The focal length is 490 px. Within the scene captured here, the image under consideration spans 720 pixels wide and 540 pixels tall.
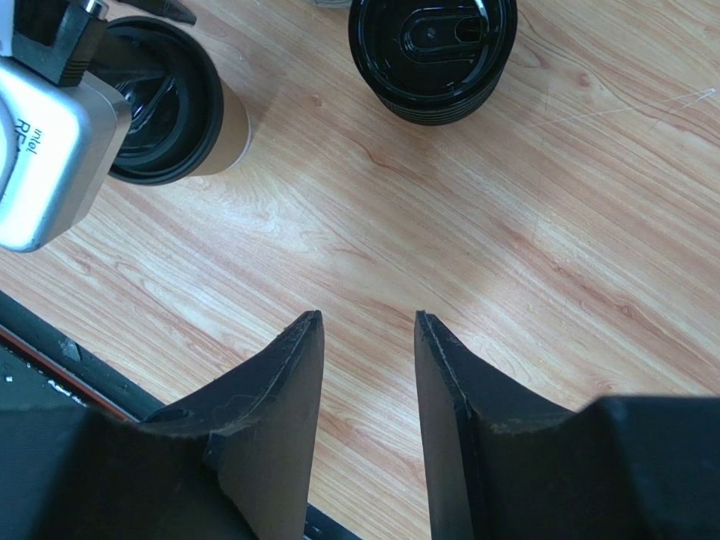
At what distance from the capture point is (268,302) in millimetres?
367

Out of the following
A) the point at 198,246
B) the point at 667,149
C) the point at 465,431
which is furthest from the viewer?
the point at 198,246

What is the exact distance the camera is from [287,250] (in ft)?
1.18

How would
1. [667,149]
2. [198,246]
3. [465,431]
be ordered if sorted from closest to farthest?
1. [465,431]
2. [667,149]
3. [198,246]

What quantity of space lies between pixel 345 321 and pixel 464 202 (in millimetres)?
122

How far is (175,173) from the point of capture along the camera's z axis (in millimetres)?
270

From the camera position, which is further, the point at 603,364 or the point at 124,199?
the point at 124,199

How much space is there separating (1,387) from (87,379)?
0.07 meters

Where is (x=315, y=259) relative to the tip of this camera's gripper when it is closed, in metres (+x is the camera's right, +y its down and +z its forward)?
(-0.035, -0.025, 0.209)

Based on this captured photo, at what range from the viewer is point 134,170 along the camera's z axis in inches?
10.52

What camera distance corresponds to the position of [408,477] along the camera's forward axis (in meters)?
0.37

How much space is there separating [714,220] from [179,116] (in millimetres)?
344

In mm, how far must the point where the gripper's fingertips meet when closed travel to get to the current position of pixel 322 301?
214

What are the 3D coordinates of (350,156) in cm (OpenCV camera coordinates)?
(-0.7, -8.1, 34.7)

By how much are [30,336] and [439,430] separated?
42.8 cm

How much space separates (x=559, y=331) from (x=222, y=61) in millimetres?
311

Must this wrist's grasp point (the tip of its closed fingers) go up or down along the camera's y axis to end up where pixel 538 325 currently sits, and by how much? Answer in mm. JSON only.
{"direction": "down", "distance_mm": 23}

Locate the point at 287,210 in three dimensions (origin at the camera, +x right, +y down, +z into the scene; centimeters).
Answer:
(-5.3, -4.4, 35.8)

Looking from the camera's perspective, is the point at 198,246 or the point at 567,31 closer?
the point at 567,31

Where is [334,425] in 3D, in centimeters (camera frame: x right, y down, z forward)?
(-2.0, 11.9, 37.0)

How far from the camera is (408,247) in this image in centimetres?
34.9

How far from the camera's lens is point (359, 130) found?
1.130ft

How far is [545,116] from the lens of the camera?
0.33m

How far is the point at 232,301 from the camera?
0.37m

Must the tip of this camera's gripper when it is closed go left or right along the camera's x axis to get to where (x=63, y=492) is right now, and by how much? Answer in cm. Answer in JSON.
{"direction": "left", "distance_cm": 2.2}

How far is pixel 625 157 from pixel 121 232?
0.37m

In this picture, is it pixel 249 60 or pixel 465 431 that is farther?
pixel 249 60
